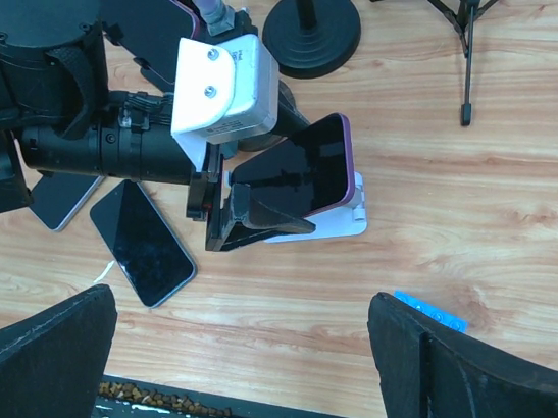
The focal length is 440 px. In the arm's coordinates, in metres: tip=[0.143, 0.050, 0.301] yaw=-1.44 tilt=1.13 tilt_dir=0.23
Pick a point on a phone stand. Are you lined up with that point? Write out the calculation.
Phone stand: at (341, 221)
Spot straight below the gripper: (320, 331)
Offset right in the picture ≈ 0.026 m
Offset up in the picture ≈ 0.106 m
Picture right, in the arm's axes = (cos(yaw), sin(yaw)) = (cos(-1.44), sin(-1.44)) = (0.130, -0.991)
Picture up, in the arm's axes = (-sin(yaw), cos(yaw)) = (0.991, 0.130)
Move = offset right × picture right + offset up × picture up = 0.026 × (0.130, -0.991) + 0.106 × (0.991, 0.130) = (0.108, -0.012) m
New position = tip + move = (0.143, 0.050) + (0.108, -0.012) = (0.251, 0.038) m
Length of the move = √(0.108² + (-0.012)²) = 0.109 m
Lined up (within 0.02 m)? 0.109 ≥ 0.02, so no
